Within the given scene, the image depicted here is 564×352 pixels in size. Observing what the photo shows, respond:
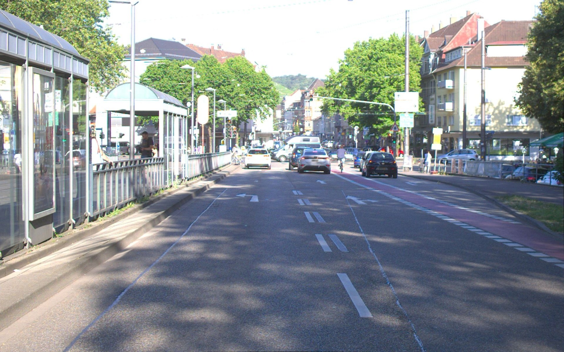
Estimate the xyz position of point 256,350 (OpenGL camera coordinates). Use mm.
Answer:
(-181, -1347, -7643)

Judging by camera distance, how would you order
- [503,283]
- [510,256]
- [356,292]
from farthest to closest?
[510,256], [503,283], [356,292]

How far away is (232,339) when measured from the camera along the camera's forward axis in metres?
8.03

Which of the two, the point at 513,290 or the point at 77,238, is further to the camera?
the point at 77,238

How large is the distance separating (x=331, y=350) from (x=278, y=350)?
402 millimetres

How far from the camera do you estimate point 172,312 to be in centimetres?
931

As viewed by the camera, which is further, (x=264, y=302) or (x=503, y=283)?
(x=503, y=283)

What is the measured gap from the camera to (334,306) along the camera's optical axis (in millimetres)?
9727

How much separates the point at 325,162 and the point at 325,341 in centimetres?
5162

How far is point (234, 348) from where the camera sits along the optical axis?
25.2 feet

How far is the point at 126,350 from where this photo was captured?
764 cm

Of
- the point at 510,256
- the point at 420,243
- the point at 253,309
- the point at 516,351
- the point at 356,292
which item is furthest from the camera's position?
the point at 420,243

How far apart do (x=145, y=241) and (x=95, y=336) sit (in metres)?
7.88

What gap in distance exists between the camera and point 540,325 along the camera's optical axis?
29.1ft

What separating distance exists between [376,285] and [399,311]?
72.6 inches

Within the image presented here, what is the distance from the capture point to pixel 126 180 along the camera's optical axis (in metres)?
19.3

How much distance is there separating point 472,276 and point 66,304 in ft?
16.6

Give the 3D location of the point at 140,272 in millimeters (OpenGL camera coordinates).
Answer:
(-1689, -1206, -12210)

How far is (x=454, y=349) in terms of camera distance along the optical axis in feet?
25.8

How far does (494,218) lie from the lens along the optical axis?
22.4m

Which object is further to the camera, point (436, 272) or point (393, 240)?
point (393, 240)

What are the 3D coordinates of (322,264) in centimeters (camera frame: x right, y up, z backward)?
(56, -120, -1328)

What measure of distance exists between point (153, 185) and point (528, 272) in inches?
496
